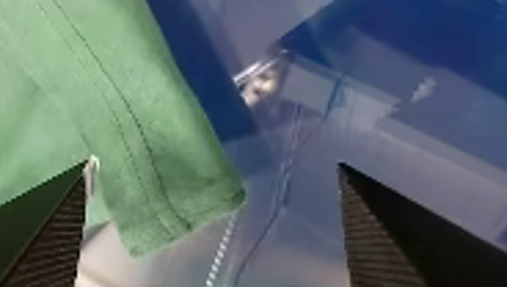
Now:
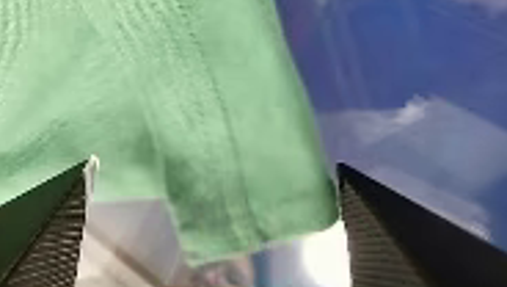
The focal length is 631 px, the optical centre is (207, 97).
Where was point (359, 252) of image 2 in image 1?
on the gripper
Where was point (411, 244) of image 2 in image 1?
on the gripper
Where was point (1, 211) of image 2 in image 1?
on the gripper
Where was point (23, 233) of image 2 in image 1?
on the gripper
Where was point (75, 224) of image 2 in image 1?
on the gripper
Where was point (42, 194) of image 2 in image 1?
on the gripper
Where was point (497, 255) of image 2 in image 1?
on the gripper
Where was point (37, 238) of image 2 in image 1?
on the gripper
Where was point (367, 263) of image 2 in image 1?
on the gripper
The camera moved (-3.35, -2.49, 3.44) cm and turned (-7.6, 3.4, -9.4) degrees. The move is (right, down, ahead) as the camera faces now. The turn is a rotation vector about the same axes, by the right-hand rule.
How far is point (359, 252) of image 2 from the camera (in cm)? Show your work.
Match in image 1: it moves with the camera, so can't triangulate
Depth by eye: about 18.1 cm
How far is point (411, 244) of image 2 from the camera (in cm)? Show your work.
Match in image 1: it moves with the camera, so can't triangulate
Depth by eye: about 14.6 cm
